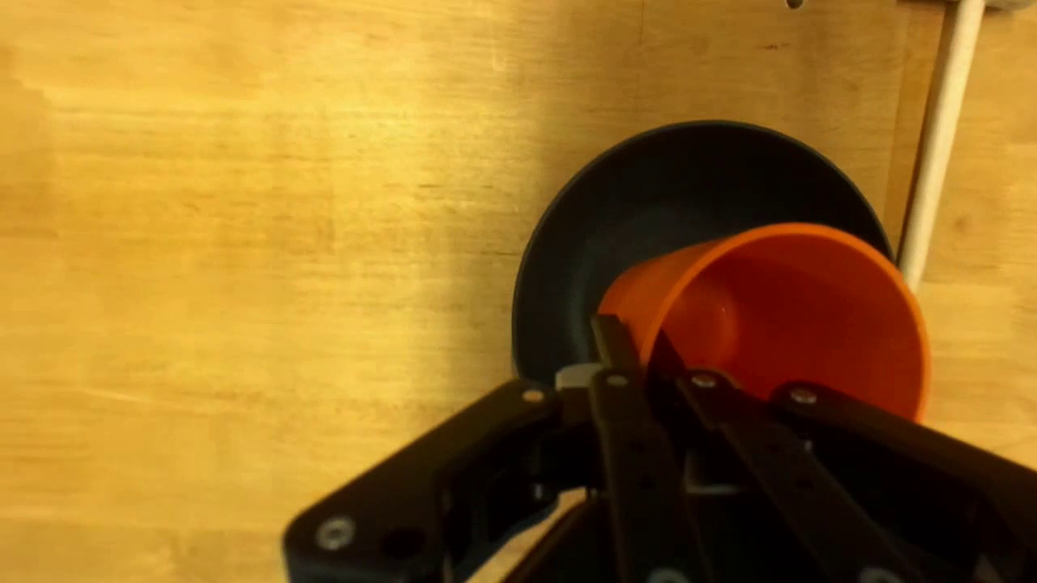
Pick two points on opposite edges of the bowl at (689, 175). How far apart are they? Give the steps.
Physical span ≈ 14.7 cm
Opposite edges: (514, 289), (836, 167)
Span in the image = √((836 - 514)² + (289 - 167)²) = 344 px
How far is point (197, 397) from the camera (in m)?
0.32
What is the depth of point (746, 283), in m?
0.23
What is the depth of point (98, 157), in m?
0.31
